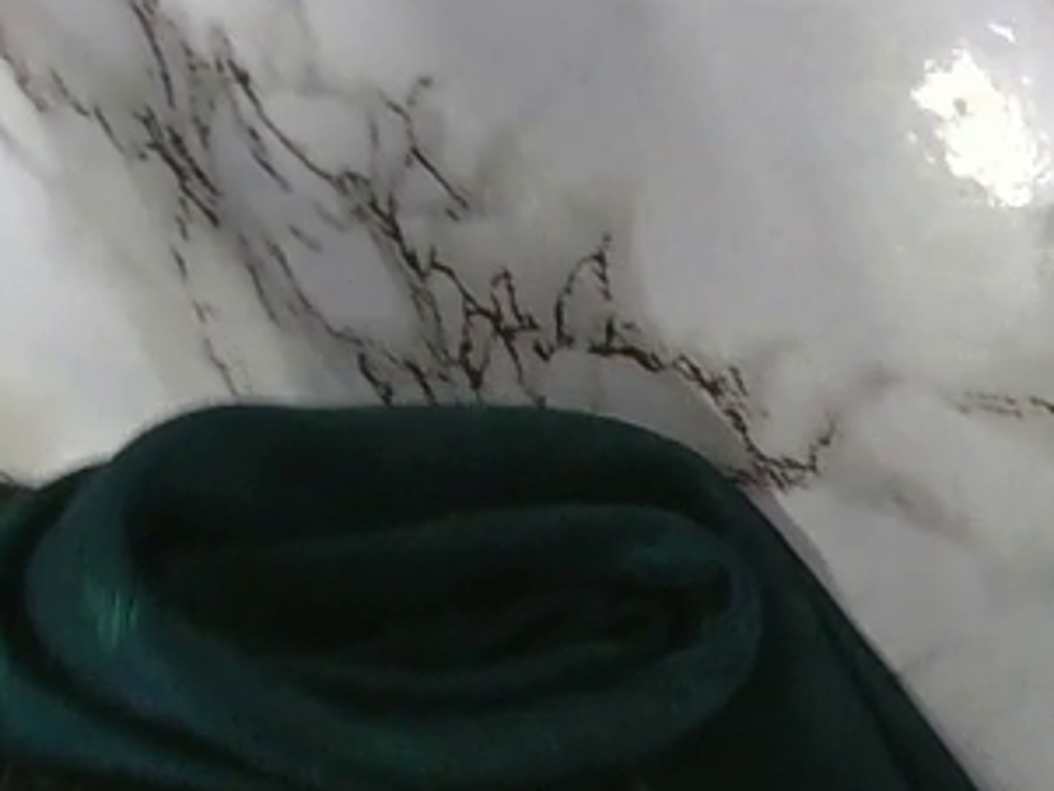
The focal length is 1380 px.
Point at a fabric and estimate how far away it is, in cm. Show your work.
Location: (379, 614)
Opposite edges: (17, 507), (965, 771)
Size in pixels = sqrt((965 - 17)^2 + (771 - 507)^2) = 984 px
Actual size: about 9.2 cm
Distance from the camera = focal length * actual size / size in pixels = 1380 * 9.2 / 984 = 12.9 cm
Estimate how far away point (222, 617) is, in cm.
11.3
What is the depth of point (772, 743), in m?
0.144
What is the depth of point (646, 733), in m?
0.129
